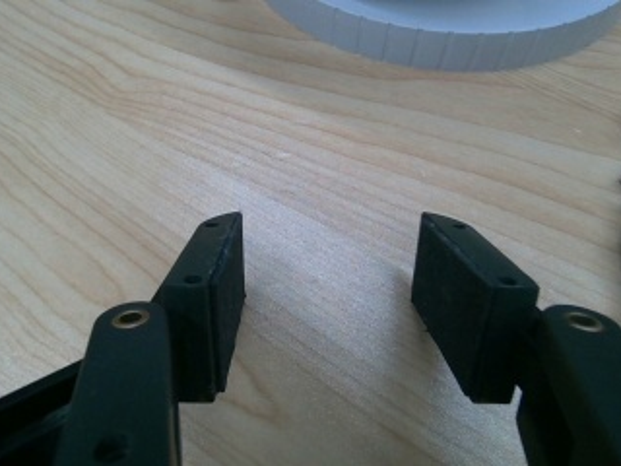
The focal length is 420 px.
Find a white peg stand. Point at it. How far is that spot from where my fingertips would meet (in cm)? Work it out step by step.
Where the fingertips would meet: at (329, 257), depth ≈ 11.2 cm
White peg stand: at (429, 33), depth ≈ 14.1 cm
Forward = object depth − fingertip depth = 14.1 − 11.2 = 2.9 cm
Right of the fingertips ≈ 3.6 cm
Down from the fingertips ≈ -7.3 cm
Distance = √(forward² + right² + down²) = √(2.9² + 3.6² + (-7.3)²) = 8.6 cm
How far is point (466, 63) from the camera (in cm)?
14.7
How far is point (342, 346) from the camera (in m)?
0.10
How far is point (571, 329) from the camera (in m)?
0.06
